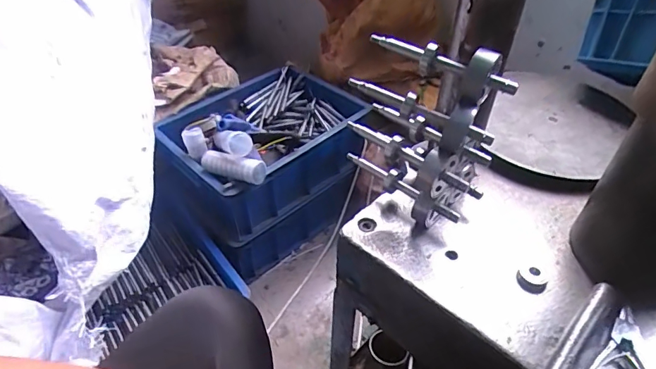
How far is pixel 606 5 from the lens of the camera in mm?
652

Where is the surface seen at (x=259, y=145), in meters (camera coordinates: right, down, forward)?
(-0.135, -0.078, 0.876)

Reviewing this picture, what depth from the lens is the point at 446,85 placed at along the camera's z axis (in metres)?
0.511

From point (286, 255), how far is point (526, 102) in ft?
2.042

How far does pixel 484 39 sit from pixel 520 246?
23.6 cm

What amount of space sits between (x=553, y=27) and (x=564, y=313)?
0.803 meters

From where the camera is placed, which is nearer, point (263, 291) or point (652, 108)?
point (652, 108)

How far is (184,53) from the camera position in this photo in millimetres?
1090

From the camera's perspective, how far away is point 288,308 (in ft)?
3.142

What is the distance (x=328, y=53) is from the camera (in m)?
1.175

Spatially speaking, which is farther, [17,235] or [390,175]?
[17,235]

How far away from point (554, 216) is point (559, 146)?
0.125m

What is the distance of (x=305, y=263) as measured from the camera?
3.443 feet

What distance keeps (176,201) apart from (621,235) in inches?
33.50

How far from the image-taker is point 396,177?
21.11 inches

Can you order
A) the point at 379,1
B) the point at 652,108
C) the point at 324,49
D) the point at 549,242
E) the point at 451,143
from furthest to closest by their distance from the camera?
the point at 324,49 → the point at 379,1 → the point at 549,242 → the point at 451,143 → the point at 652,108

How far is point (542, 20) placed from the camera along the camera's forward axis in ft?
3.315

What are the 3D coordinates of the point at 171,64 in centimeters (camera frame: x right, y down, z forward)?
(-38.1, -29.3, 107.4)

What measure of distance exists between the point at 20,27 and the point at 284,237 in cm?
63.3

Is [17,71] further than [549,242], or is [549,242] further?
[17,71]

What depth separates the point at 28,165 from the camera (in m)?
0.946

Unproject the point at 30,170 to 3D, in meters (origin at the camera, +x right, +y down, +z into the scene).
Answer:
(-0.645, -0.030, 0.955)

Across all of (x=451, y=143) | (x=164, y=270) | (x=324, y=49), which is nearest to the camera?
(x=451, y=143)
